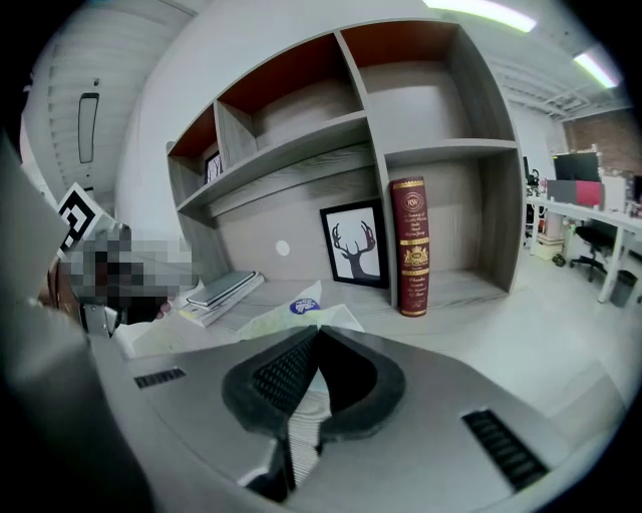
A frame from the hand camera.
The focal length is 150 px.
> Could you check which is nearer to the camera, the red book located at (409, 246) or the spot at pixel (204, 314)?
Going with the red book located at (409, 246).
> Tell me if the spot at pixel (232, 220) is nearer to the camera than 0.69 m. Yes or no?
Yes
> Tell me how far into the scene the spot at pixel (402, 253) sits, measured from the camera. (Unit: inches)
Roughly 8.2 in from the viewpoint.
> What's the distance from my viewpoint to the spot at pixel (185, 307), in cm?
38.6 cm.
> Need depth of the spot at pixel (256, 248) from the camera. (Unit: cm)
Around 49.5 cm.
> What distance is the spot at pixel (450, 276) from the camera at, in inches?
It's 11.8 in away.
